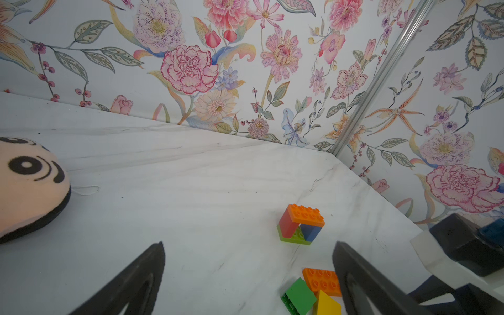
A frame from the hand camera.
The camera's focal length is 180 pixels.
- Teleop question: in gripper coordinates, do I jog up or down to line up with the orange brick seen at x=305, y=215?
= down
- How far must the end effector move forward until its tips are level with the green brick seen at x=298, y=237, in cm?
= 16.4
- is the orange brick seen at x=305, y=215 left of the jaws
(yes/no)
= No.
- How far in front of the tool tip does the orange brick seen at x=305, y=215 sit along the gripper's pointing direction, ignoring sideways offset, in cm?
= 16.5
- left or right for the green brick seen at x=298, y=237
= right
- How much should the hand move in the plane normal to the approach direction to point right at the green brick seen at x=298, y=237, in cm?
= right 9.0; down 19.0
